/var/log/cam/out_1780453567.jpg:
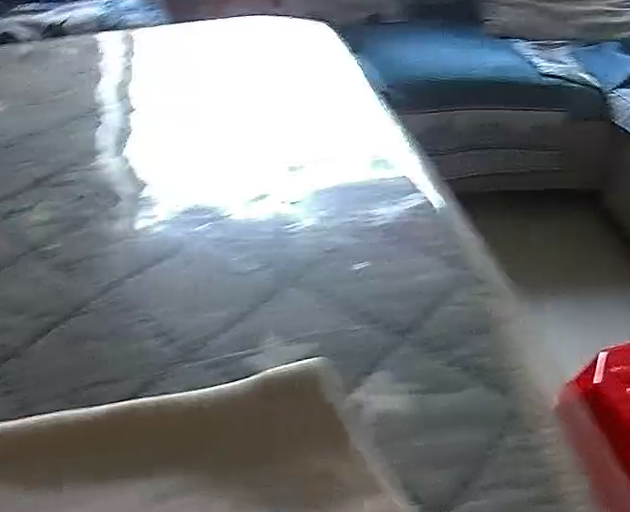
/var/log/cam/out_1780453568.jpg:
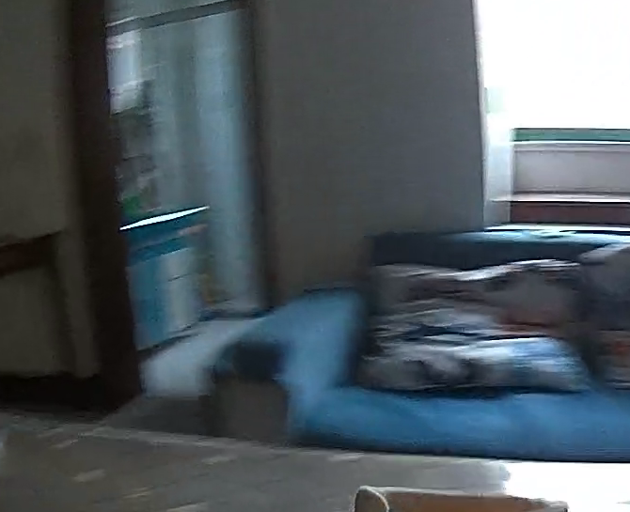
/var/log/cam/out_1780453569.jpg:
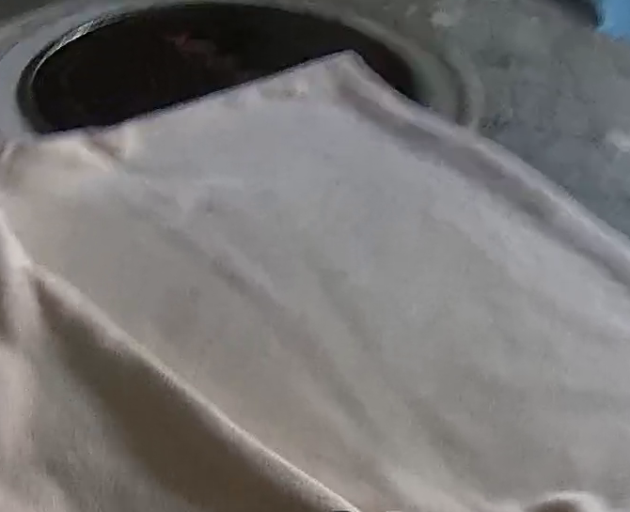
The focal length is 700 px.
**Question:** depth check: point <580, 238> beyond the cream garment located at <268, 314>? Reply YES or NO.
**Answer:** YES

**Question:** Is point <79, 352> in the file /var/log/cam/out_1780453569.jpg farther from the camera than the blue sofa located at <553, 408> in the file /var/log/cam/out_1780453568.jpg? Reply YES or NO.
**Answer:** NO

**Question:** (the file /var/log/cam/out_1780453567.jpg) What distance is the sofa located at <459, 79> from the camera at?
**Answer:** 1.5 metres

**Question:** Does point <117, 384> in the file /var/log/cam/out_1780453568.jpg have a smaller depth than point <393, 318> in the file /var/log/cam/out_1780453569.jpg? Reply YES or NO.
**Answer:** NO

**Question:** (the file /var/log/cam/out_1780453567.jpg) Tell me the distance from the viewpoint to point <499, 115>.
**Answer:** 1.6 metres

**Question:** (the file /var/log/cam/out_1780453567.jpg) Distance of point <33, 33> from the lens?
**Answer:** 1.6 metres

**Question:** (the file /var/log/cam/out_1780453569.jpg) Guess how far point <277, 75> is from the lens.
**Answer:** 0.4 metres

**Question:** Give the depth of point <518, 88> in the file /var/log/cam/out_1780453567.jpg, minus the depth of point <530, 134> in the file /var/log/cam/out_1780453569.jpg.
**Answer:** 1.2 metres

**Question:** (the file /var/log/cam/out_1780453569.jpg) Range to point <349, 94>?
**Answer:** 0.4 metres

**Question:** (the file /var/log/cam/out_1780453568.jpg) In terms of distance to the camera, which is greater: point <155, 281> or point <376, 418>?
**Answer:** Point <155, 281>

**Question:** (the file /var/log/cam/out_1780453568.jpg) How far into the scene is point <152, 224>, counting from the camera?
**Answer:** 3.4 metres

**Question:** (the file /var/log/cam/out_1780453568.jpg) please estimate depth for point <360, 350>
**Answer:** 2.1 metres

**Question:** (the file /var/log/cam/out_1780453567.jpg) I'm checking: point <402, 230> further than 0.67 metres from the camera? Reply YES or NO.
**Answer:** NO

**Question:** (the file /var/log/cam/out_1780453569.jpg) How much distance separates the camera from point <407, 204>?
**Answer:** 0.3 metres

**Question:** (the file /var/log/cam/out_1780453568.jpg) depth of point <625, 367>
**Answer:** 1.8 metres

